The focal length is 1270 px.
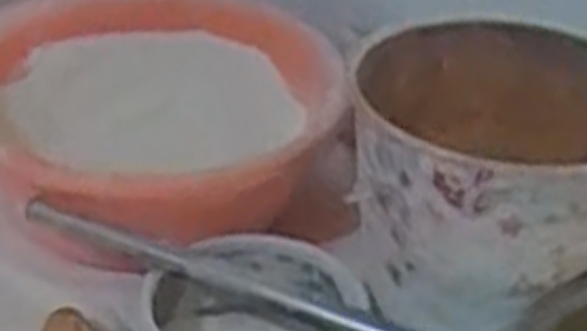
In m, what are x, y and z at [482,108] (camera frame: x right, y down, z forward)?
(0.124, -0.038, 0.848)

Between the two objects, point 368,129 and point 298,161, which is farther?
point 298,161

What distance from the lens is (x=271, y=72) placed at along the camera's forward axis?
43.12 inches

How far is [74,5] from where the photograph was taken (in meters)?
1.10

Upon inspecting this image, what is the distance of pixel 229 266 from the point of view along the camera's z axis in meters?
0.78

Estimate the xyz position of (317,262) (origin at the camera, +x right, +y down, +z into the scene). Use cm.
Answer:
(1.5, 6.3, 81.9)

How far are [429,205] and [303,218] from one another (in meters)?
0.29

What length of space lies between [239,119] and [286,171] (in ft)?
0.94

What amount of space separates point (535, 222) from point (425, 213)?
6.0 centimetres

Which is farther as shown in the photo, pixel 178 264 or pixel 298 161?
pixel 298 161

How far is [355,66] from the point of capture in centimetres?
76.5

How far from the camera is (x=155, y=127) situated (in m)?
1.10

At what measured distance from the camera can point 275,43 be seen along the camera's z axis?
1.07 metres

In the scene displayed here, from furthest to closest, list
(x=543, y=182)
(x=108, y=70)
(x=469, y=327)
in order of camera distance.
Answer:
(x=108, y=70) → (x=469, y=327) → (x=543, y=182)

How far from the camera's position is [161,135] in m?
1.10

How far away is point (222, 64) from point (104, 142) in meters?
0.12

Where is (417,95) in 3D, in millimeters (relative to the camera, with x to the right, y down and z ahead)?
(79, -45, 824)

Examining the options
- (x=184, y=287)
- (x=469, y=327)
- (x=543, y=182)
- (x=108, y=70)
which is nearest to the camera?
(x=543, y=182)

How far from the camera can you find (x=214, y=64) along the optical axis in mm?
1109

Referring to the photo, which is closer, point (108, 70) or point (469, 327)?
point (469, 327)

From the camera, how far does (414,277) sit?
2.388 ft

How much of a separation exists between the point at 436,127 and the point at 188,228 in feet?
0.58

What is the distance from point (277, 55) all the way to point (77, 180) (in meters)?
0.32
